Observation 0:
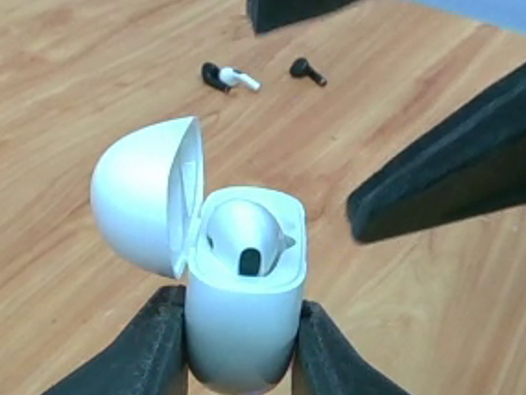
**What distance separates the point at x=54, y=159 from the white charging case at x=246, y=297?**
~37 centimeters.

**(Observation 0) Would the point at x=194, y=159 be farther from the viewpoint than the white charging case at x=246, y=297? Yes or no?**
Yes.

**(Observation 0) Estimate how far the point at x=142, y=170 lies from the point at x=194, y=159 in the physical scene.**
~2 centimeters.

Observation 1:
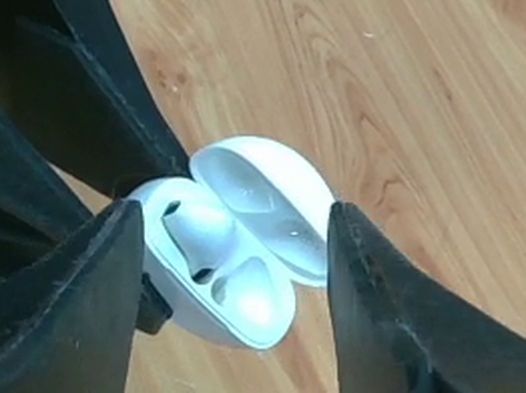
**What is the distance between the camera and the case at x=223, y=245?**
~18 centimeters.

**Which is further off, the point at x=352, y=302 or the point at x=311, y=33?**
The point at x=311, y=33.

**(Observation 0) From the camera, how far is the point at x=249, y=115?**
~52 centimeters.

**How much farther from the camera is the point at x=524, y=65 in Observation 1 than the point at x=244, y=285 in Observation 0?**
40 centimeters.

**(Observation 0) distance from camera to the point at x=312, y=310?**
~13 centimeters.

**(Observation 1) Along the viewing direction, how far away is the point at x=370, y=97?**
~46 centimeters.

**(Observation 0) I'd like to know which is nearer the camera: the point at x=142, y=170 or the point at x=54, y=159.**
The point at x=142, y=170.

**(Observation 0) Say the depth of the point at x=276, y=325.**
~12 centimeters.

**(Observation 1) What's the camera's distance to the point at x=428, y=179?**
~45 centimeters.

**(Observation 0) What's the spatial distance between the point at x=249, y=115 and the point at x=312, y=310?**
~40 centimeters.

